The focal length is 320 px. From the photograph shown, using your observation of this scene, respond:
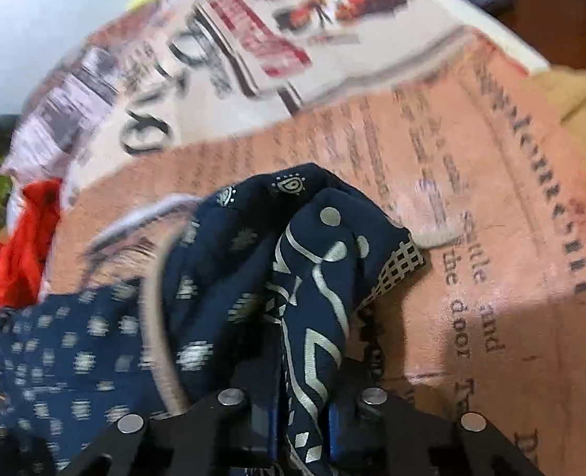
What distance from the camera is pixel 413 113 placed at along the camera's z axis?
6.00 inches

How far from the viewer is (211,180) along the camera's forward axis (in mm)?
190

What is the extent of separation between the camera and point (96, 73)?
45.7 centimetres

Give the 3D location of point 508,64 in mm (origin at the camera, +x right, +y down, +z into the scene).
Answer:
(118, -98, 129)

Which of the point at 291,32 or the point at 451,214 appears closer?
the point at 451,214

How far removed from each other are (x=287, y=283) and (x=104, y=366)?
0.10 metres

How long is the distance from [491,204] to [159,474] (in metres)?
0.14

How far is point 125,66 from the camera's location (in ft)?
1.47

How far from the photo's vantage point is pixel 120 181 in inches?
8.62

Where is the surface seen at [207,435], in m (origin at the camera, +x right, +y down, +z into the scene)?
(-0.020, 0.044, 0.061)

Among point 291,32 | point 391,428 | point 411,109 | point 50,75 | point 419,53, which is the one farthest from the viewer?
point 50,75

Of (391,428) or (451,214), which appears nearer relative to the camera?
(391,428)

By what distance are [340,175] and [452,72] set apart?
96mm

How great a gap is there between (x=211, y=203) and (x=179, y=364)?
58 mm

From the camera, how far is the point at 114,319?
0.14 m

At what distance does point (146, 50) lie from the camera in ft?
1.39

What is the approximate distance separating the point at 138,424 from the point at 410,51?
0.808 ft

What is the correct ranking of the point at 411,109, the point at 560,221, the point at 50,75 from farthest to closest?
the point at 50,75 → the point at 411,109 → the point at 560,221

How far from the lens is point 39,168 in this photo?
0.43 m

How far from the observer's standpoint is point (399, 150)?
0.14 meters

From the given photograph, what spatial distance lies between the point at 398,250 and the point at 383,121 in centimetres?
8.4

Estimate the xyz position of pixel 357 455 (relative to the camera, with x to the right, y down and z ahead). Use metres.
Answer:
(0.015, 0.050, 0.061)

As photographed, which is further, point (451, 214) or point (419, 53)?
point (419, 53)
